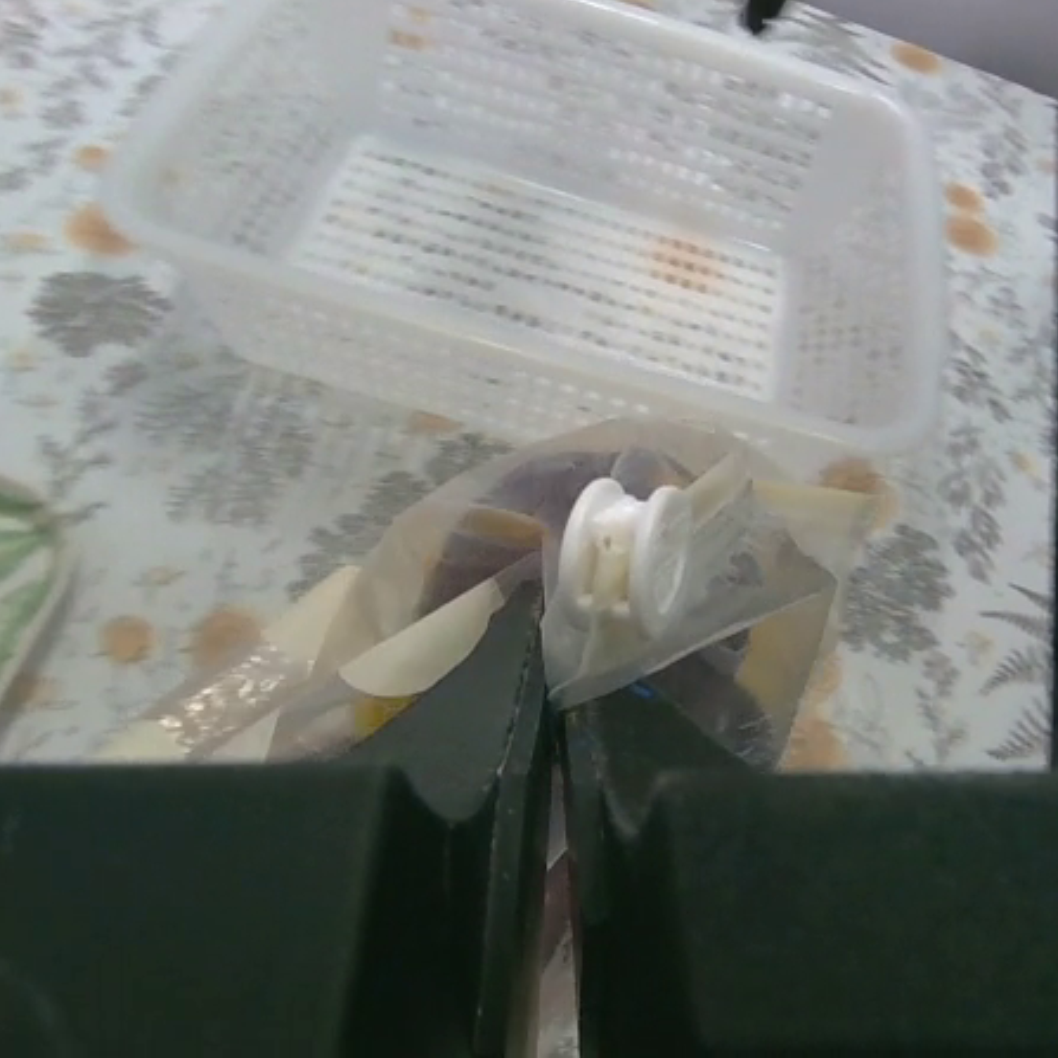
### Give an estimate of the overall length of the white perforated basket at (x=505, y=204). [inches]
13.8 in

### How far back from the lens is the white perforated basket at (x=505, y=204) in inches?
21.4 in

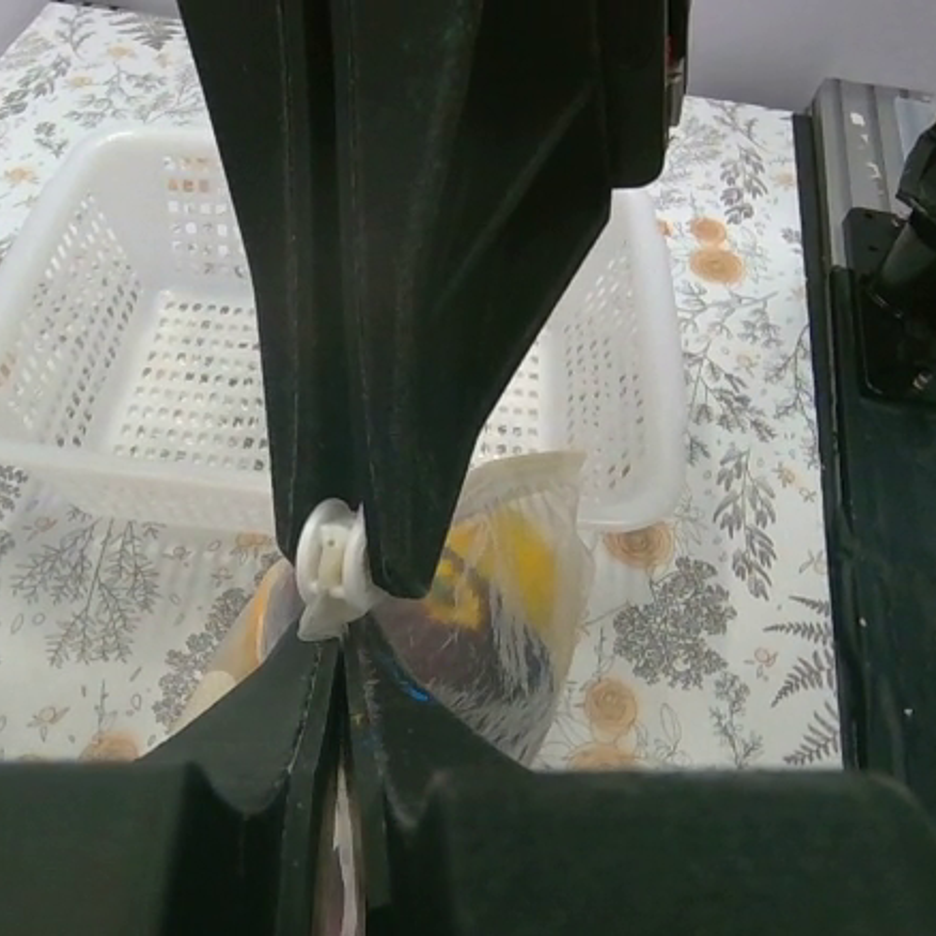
### Give an estimate of the overall length of the white slider at (x=338, y=593). [inches]
0.7 in

### How far back from the lens is the white slider at (x=338, y=593) in inches?
4.5 in

